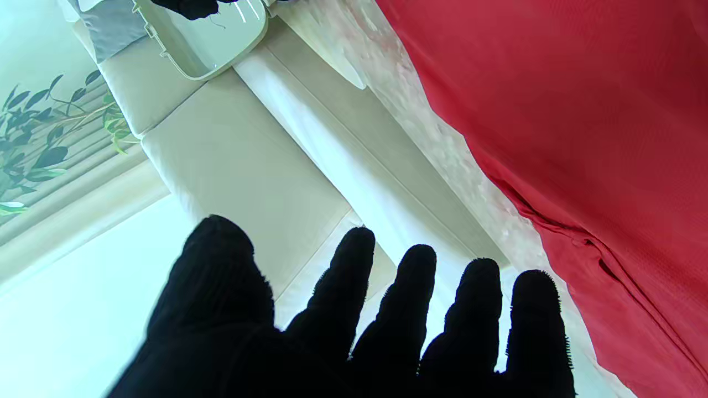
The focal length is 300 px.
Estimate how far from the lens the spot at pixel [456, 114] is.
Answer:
286 mm
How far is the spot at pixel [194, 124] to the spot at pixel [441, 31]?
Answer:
481 mm
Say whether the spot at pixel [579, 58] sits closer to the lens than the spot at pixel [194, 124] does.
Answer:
yes
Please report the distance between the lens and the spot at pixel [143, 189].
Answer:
526 mm
